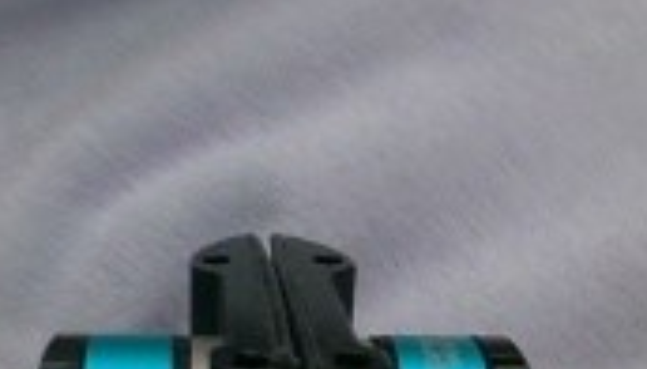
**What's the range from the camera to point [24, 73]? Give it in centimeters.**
12.1

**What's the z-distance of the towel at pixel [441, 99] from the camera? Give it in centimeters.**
13.2

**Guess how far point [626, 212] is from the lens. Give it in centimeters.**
12.2

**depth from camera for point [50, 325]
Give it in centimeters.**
9.6

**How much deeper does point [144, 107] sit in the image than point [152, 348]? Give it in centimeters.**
3.9

